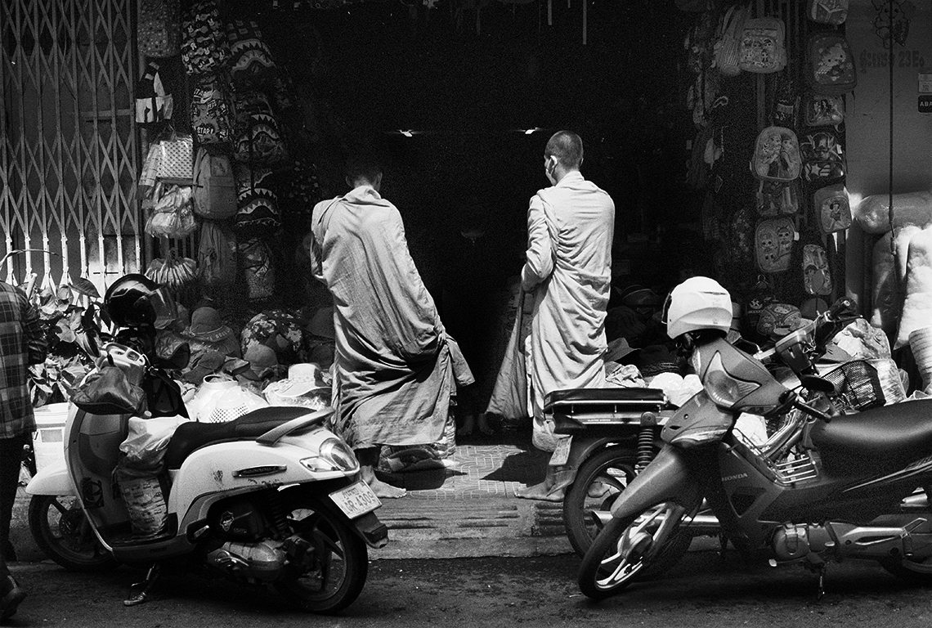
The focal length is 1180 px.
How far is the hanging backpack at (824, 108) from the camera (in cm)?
768.4
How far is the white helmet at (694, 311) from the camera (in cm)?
500.4
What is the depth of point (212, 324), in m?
7.848
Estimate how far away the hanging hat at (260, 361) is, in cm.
781.2
